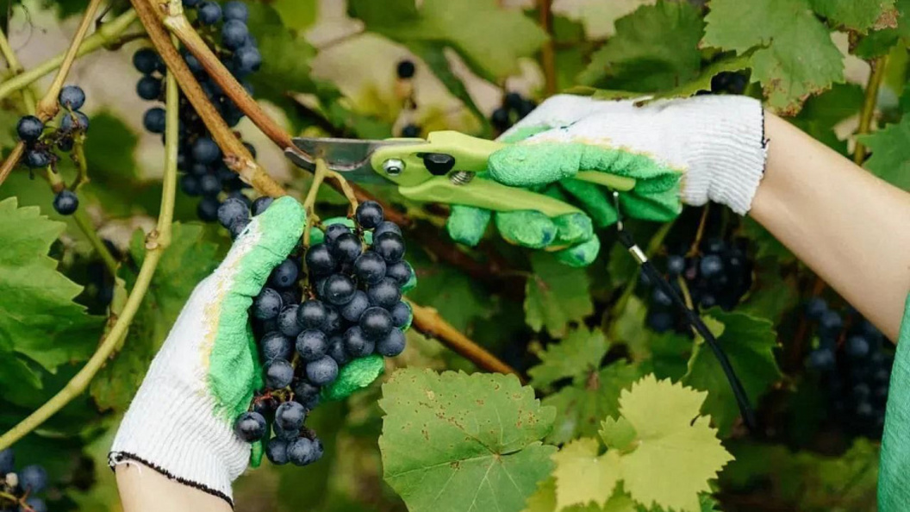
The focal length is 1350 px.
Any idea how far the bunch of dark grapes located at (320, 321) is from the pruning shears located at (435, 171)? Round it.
6 inches
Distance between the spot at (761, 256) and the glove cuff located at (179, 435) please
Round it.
19 inches
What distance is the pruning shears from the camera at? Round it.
34 inches
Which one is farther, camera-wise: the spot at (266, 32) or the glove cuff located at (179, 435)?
the spot at (266, 32)
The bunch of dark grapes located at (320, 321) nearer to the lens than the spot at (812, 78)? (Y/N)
Y
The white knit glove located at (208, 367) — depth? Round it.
30 inches
